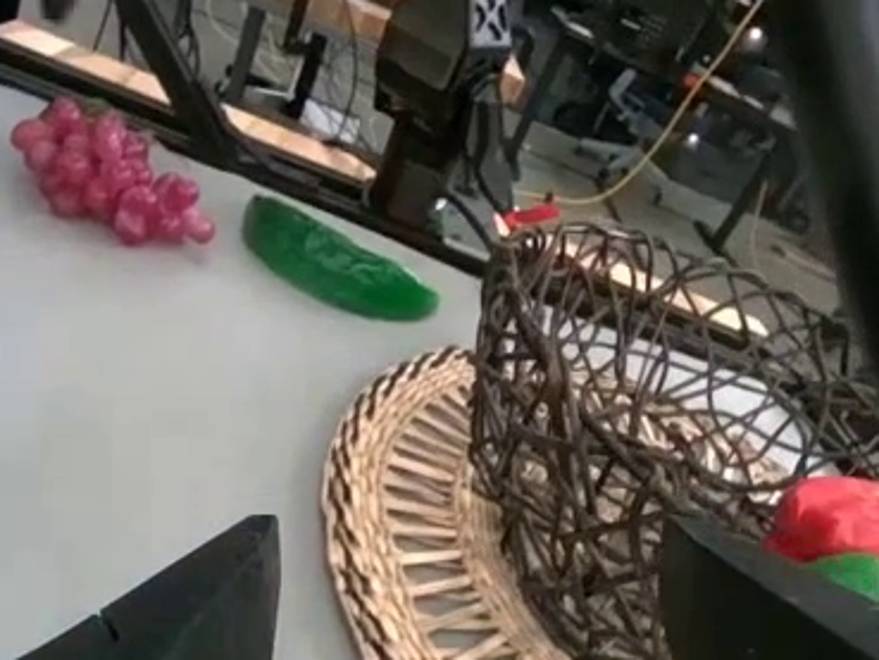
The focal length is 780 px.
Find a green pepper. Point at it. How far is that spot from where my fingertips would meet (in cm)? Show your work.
Where the fingertips would meet: at (487, 553), depth ≈ 10.9 cm
Green pepper: at (346, 275), depth ≈ 46.0 cm
Ahead = object depth - fingertip depth = 46.0 - 10.9 = 35.1 cm
Right of the fingertips ≈ -4.9 cm
Down from the fingertips ≈ -10.5 cm
Straight-line distance = √(ahead² + right² + down²) = √(35.1² + (-4.9)² + (-10.5)²) = 37.0 cm
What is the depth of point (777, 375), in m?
0.628
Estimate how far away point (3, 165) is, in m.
0.446
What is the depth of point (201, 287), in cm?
42.7
